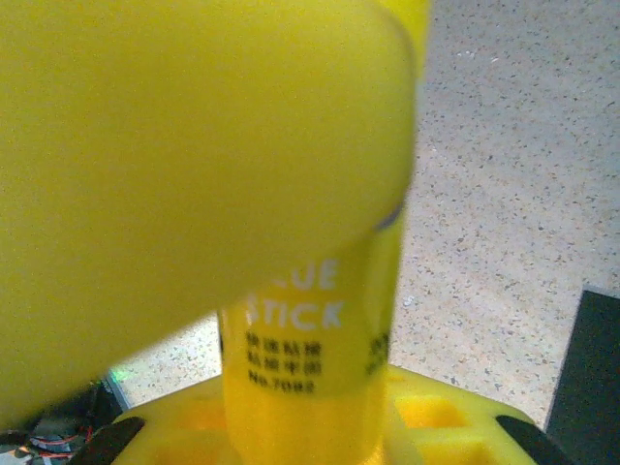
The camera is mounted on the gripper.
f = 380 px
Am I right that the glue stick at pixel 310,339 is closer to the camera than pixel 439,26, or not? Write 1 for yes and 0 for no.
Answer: 1
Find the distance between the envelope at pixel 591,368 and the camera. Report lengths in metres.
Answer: 0.265 metres
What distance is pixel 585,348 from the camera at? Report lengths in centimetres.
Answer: 27.1 centimetres
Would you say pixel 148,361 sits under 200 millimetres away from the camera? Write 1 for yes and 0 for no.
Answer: 0
